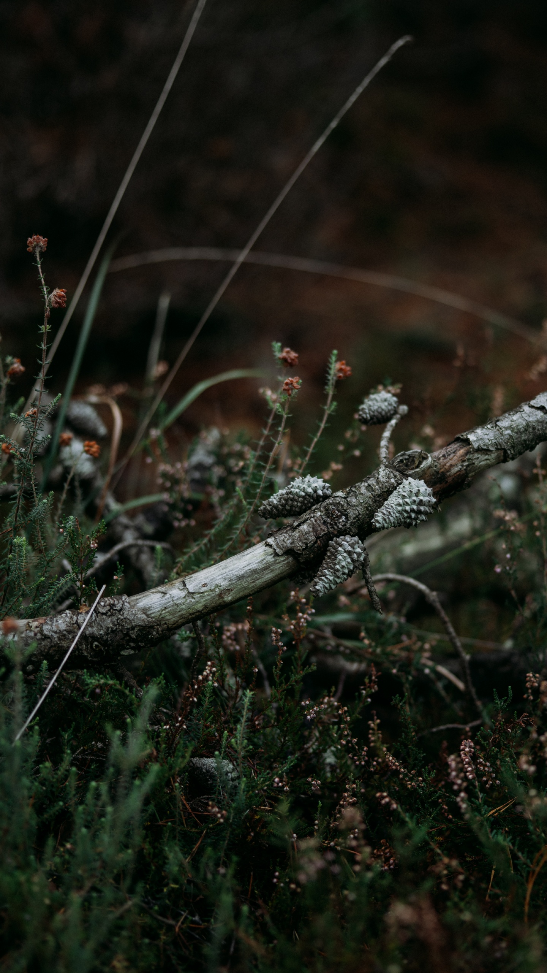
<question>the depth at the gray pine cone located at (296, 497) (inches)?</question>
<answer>around 14 inches</answer>
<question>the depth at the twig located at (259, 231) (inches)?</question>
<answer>around 19 inches</answer>
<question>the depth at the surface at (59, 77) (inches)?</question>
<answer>around 28 inches</answer>
